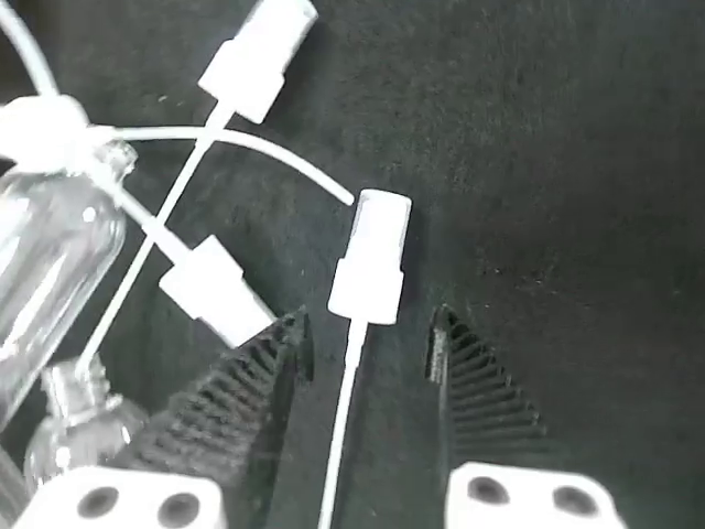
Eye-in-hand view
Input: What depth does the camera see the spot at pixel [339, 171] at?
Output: About 18.3cm from the camera.
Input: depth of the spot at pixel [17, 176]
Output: The depth is 16.9cm.
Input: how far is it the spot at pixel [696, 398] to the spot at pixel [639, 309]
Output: Looks like 3.6cm.
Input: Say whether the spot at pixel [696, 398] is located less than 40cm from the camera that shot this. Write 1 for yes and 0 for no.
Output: 1
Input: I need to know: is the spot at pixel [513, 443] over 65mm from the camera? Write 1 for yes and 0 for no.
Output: 1
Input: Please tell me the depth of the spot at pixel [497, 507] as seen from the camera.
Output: The depth is 7.5cm.
